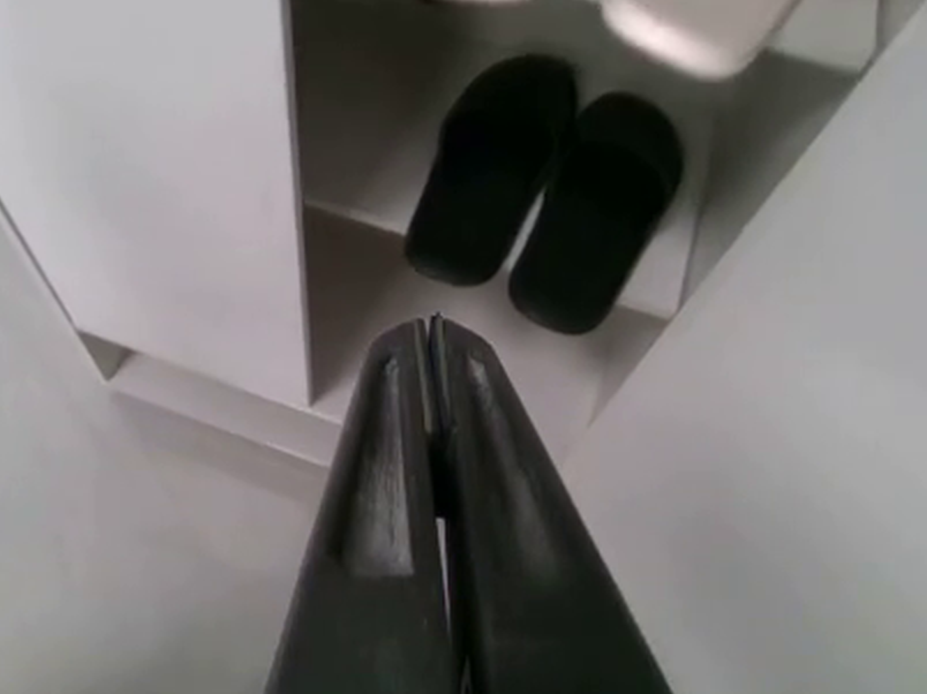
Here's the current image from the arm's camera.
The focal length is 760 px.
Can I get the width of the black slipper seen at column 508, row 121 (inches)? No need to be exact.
3 inches.
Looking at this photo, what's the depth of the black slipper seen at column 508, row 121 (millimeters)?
620 millimeters.
